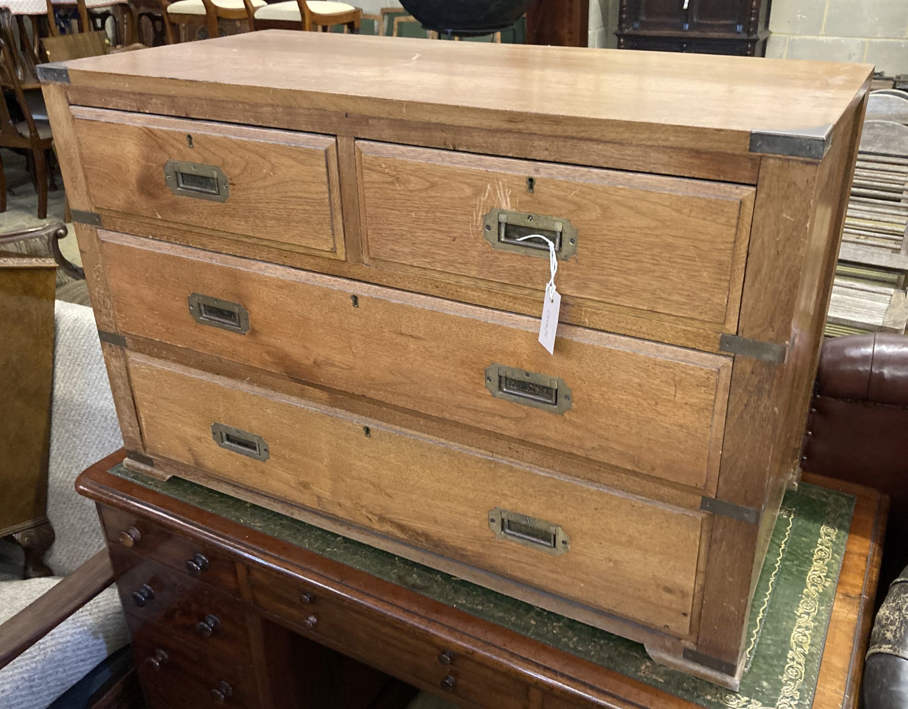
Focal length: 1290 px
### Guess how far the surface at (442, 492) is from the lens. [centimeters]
approximately 173cm

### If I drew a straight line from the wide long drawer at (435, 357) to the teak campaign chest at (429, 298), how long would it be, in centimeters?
approximately 8cm

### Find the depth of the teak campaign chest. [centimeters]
approximately 162cm

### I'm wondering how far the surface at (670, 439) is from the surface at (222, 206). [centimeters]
approximately 66cm

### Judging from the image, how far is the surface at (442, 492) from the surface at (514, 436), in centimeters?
approximately 16cm

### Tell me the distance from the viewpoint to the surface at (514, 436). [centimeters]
approximately 163cm

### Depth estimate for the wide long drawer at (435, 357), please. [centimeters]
approximately 164cm

